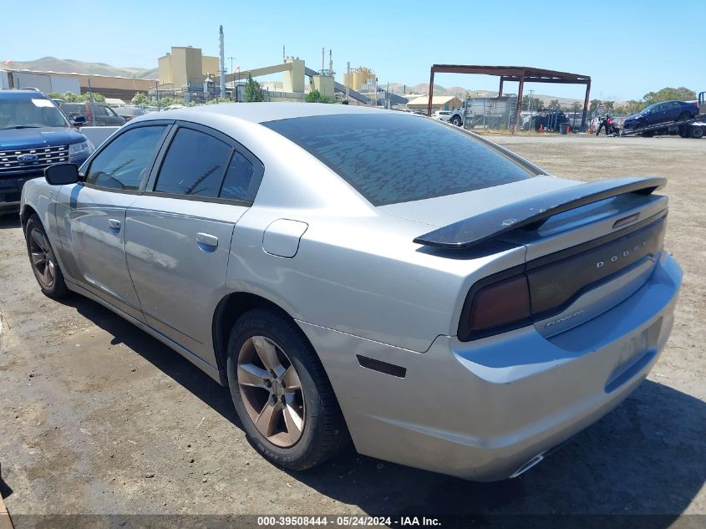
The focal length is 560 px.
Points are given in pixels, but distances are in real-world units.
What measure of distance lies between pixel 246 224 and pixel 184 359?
1.74 meters

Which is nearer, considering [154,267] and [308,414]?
[308,414]

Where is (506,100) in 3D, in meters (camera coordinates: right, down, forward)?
(10.65, -11.34, 38.91)

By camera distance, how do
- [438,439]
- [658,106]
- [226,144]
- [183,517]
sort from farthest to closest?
[658,106], [226,144], [183,517], [438,439]

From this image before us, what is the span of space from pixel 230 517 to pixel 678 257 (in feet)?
17.5

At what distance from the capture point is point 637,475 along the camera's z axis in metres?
2.60

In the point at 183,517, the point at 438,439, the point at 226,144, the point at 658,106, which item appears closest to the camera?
the point at 438,439

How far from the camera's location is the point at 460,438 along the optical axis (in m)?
1.95

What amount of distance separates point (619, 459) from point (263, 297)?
1.87m

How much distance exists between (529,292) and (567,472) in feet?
3.80

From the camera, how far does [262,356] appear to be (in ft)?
8.55

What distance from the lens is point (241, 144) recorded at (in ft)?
9.28

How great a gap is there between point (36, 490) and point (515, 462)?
7.02ft

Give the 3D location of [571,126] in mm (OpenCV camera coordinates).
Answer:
(16112, -10186, 41500)

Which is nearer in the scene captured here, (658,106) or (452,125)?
(452,125)

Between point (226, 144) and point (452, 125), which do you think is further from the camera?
point (452, 125)

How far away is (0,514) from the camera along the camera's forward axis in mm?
2373

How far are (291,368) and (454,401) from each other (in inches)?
33.0

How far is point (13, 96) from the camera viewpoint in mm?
9500

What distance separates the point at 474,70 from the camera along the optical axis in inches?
1575

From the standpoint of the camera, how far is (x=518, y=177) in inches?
117

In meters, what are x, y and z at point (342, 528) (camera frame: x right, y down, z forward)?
(-0.04, 1.09, 2.32)

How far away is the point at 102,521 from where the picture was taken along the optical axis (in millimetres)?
2383
